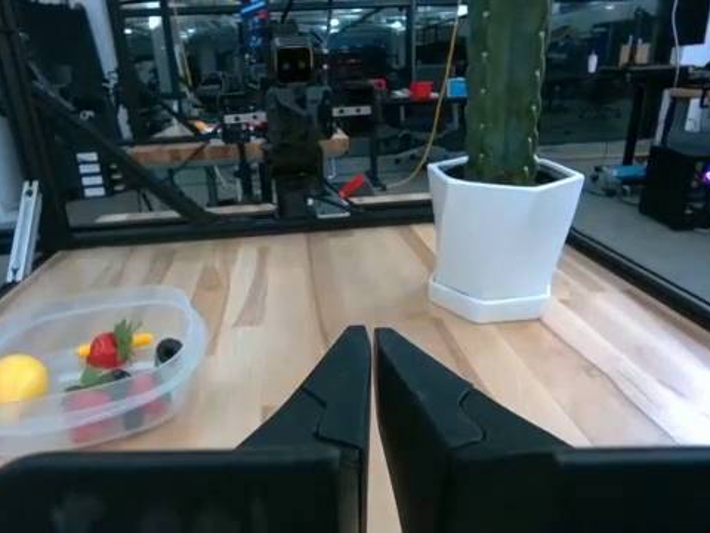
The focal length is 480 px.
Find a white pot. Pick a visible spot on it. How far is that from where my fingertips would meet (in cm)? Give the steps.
Where the fingertips would meet: pixel (383, 347), depth ≈ 10.9 cm
White pot: pixel (502, 222), depth ≈ 43.0 cm
Forward = object depth - fingertip depth = 43.0 - 10.9 = 32.1 cm
Right of the fingertips ≈ 13.7 cm
Down from the fingertips ≈ -5.6 cm
Straight-line distance = sqrt(forward^2 + right^2 + down^2) = sqrt(32.1^2 + 13.7^2 + (-5.6)^2) = 35.3 cm
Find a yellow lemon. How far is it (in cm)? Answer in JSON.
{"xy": [15, 382], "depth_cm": 35.1}
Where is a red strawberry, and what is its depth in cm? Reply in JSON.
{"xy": [80, 400], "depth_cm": 31.0}
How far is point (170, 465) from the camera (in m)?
0.034
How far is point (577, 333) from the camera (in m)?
0.446
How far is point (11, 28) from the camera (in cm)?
61.3
